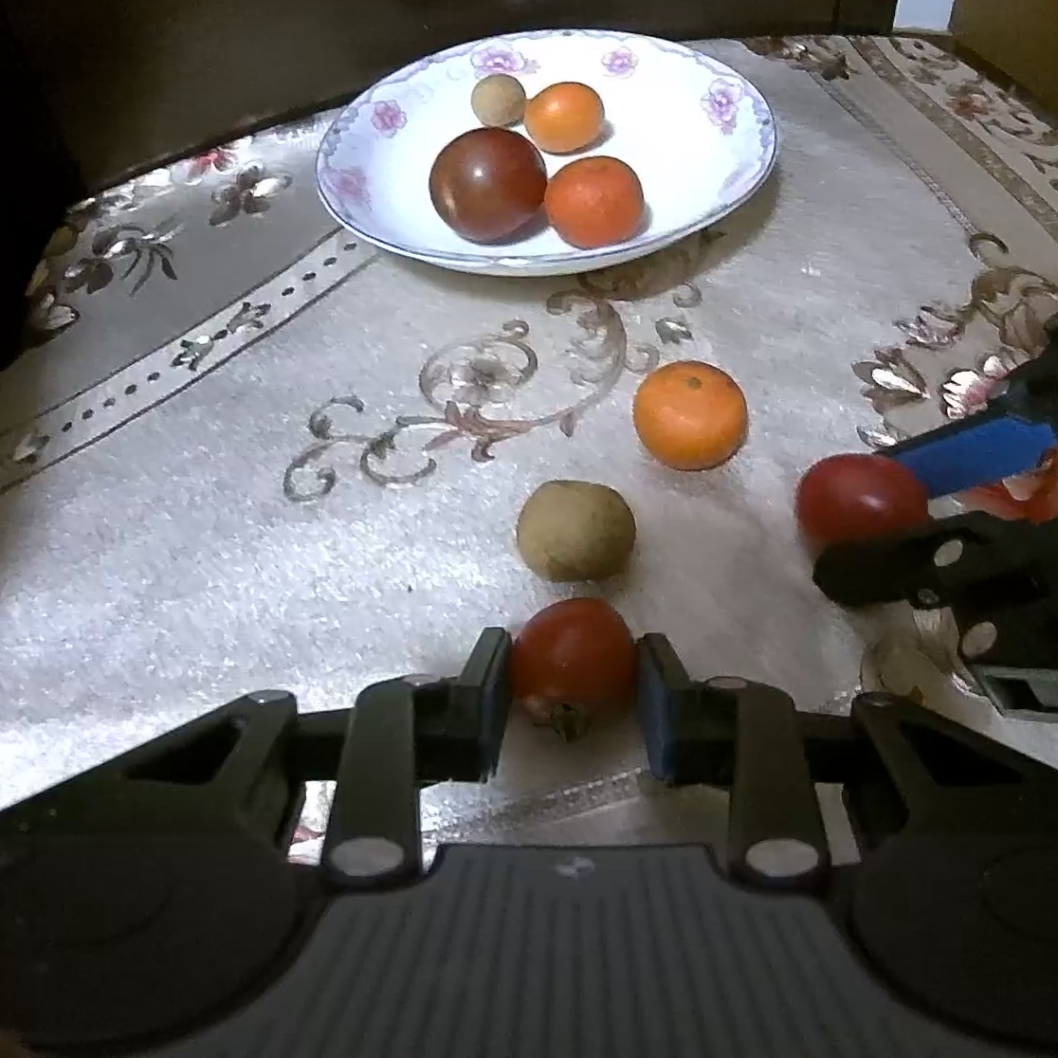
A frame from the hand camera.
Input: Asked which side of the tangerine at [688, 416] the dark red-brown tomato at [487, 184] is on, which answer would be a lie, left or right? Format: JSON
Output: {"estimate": "right"}
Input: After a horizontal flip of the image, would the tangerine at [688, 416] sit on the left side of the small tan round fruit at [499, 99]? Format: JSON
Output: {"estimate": "yes"}
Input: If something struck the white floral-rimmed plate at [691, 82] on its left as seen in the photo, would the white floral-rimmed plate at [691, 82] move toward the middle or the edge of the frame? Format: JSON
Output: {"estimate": "the edge"}
